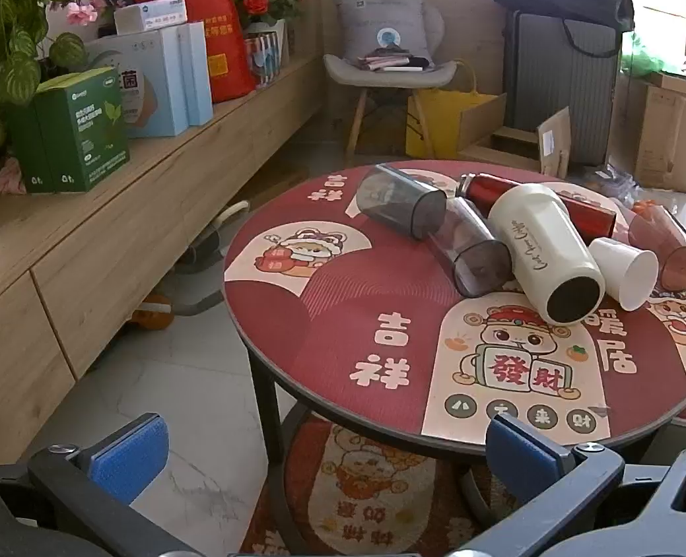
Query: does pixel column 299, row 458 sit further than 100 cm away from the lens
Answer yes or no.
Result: no
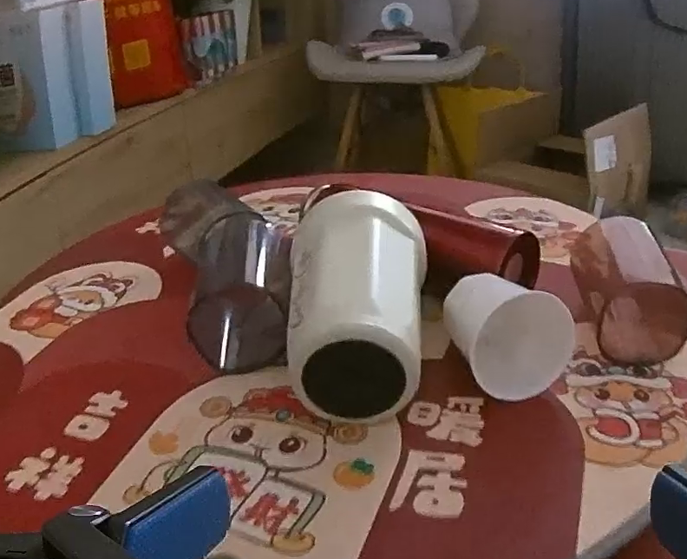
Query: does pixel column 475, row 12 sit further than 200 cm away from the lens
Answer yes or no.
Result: no
